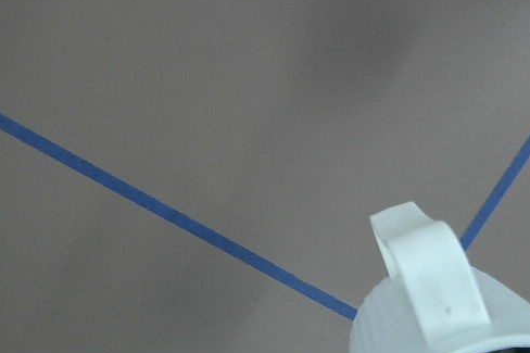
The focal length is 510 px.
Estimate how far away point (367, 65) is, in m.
0.360
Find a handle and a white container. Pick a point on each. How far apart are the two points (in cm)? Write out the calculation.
Handle: pixel (421, 251), depth ≈ 15.4 cm
White container: pixel (439, 314), depth ≈ 14.9 cm
Gap in the image plane ≈ 1.8 cm
Depth gap = 15.4 − 14.9 = 0.5 cm
Total distance = √(gap in the image plane² + depth gap²) = √(1.8² + 0.5²) = 1.9 cm
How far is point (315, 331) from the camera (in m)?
0.395
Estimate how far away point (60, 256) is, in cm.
36.4
